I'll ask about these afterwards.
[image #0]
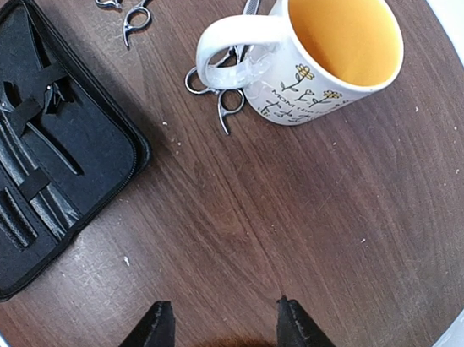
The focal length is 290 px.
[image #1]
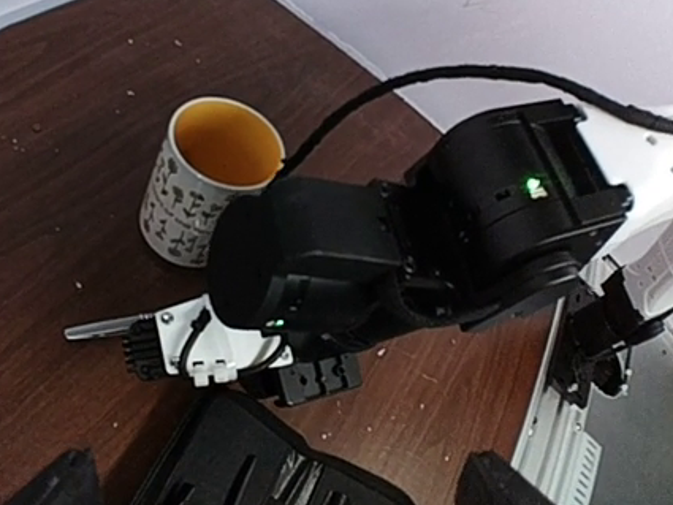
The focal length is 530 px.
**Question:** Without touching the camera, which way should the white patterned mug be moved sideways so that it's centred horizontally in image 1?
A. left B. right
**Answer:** B.

